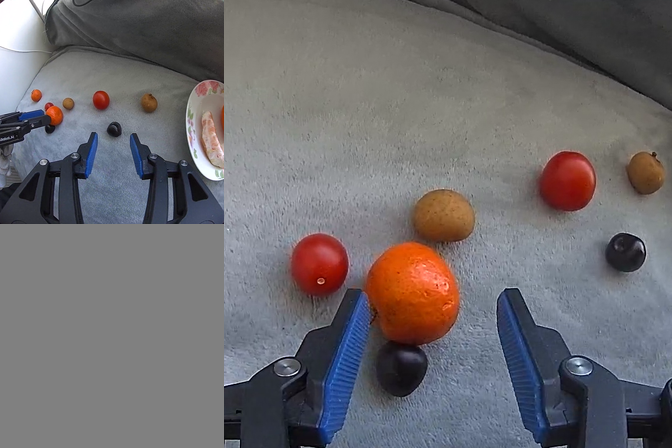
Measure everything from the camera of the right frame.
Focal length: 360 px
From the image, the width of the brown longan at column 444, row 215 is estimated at 29 mm.
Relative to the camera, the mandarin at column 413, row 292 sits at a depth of 127 mm.
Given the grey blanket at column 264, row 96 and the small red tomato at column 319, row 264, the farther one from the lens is the grey blanket.
